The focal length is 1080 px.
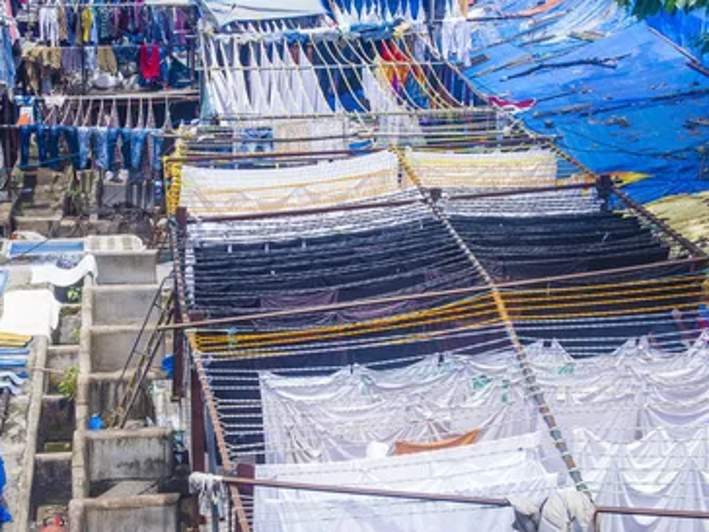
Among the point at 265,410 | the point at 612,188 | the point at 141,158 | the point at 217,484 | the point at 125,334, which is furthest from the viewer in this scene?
the point at 141,158

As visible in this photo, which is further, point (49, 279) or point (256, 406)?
point (49, 279)

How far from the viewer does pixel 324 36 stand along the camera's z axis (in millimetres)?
25901

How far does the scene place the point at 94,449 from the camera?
695 inches

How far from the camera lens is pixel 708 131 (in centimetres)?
2025

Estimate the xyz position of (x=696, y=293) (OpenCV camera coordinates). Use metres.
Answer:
(4.24, 0.34, 13.50)

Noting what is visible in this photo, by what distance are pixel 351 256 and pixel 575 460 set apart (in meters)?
5.17

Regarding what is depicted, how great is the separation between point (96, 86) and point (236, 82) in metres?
8.93

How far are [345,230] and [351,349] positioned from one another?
270 centimetres

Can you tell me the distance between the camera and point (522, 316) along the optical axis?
42.9 feet

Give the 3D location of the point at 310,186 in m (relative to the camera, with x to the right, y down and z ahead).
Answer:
(-0.71, -1.29, 17.44)

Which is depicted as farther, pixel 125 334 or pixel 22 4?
pixel 22 4

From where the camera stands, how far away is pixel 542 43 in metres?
28.7

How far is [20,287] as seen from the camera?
22071 millimetres

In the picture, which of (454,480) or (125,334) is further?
(125,334)

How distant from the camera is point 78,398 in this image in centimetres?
1899

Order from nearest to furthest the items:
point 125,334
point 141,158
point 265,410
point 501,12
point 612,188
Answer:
point 265,410 → point 612,188 → point 125,334 → point 141,158 → point 501,12

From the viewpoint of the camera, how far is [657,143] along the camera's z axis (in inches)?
800

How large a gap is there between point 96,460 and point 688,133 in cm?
1227

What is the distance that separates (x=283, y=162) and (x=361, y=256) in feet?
17.0

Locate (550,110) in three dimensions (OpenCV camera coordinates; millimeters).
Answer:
(4237, -3374, 23580)

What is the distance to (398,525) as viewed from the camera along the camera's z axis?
1021cm

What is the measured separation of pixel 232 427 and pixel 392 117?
35.5ft
